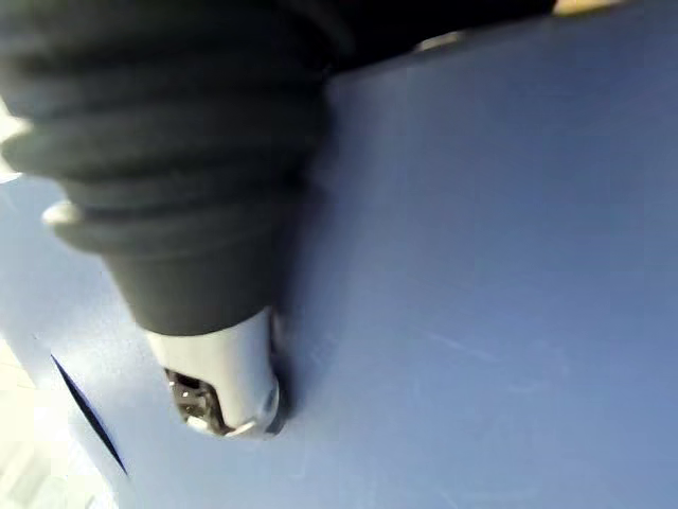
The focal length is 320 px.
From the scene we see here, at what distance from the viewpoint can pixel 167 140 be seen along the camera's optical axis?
0.095 meters

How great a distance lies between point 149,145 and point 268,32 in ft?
0.161

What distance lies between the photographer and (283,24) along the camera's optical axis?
96 mm

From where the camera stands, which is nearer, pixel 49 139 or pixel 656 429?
pixel 49 139

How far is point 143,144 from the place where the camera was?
0.311 feet

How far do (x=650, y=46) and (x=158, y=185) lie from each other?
156 mm

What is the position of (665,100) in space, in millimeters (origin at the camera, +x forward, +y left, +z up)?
(92, -101, 50)

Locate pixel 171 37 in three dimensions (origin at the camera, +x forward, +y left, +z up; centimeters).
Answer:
(8.4, 4.2, 6.1)

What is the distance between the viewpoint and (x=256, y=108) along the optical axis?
3.96 inches

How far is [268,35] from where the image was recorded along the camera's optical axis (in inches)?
3.76

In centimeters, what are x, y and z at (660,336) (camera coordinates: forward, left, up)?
(10.7, -11.4, -2.4)

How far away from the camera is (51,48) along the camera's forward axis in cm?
8.1

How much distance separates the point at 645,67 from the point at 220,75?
0.416ft

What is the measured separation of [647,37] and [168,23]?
0.137m

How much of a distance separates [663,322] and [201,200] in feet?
0.532

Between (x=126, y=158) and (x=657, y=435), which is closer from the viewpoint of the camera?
(x=126, y=158)

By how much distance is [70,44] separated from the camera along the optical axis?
0.080m

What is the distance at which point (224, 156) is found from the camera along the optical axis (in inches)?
4.02

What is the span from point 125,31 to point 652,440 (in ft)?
0.732

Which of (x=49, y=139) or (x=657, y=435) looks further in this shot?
(x=657, y=435)

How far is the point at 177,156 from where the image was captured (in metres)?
0.098
